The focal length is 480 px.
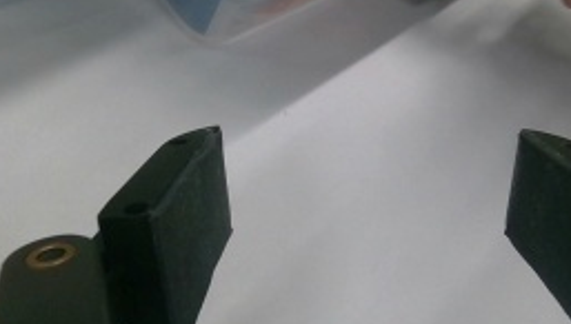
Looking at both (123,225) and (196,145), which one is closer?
(123,225)

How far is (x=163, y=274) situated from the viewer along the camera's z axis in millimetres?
77

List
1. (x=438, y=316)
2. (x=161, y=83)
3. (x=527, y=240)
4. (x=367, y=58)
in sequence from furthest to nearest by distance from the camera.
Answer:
(x=367, y=58) → (x=161, y=83) → (x=438, y=316) → (x=527, y=240)

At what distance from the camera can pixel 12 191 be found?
0.165 metres

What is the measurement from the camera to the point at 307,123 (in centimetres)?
20.2

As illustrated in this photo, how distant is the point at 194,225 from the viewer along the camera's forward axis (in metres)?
0.090

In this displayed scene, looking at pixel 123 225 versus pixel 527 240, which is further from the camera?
pixel 527 240

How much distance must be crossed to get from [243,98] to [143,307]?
0.132 m

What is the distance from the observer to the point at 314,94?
0.211 m

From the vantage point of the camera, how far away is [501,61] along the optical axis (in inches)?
9.82

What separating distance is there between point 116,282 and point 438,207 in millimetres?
147

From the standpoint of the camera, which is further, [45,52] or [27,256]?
[45,52]

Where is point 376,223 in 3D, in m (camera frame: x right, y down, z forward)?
(0.036, 0.024, 0.185)

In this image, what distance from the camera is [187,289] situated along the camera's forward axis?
0.085m

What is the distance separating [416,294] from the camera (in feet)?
0.566

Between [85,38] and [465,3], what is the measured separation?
19.8 cm

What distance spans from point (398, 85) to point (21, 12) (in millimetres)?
159

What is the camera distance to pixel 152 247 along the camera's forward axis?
7.6 cm

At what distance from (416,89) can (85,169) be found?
0.475 ft

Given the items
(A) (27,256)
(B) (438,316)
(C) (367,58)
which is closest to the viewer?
(A) (27,256)

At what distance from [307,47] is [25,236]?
13.5cm

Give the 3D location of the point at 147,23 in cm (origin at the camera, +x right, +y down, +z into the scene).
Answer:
(-5.7, -5.8, 21.1)

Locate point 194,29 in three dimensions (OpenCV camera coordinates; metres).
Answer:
(-0.038, -0.056, 0.211)
